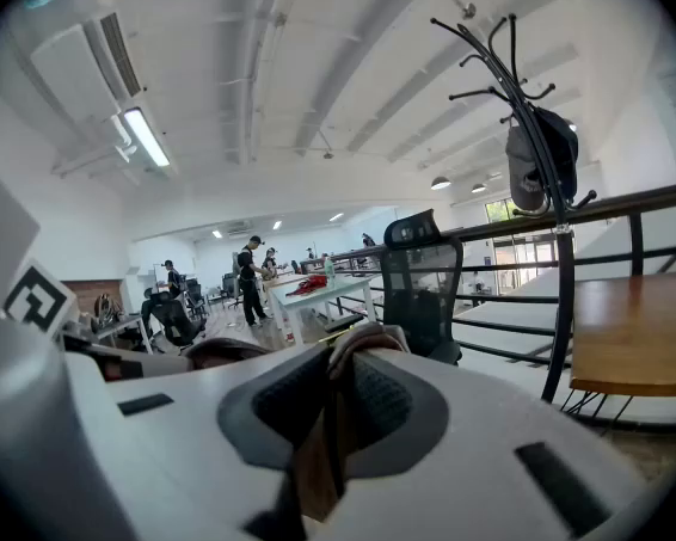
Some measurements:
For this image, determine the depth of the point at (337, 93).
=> 2.03 m
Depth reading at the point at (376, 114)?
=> 2.86 m
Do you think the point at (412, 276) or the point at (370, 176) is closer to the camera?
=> the point at (412, 276)
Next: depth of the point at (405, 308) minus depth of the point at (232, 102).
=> -0.81 m
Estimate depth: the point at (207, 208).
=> 3.07 m
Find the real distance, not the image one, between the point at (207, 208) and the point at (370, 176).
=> 4.11 m
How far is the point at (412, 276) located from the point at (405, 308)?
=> 0.18 m
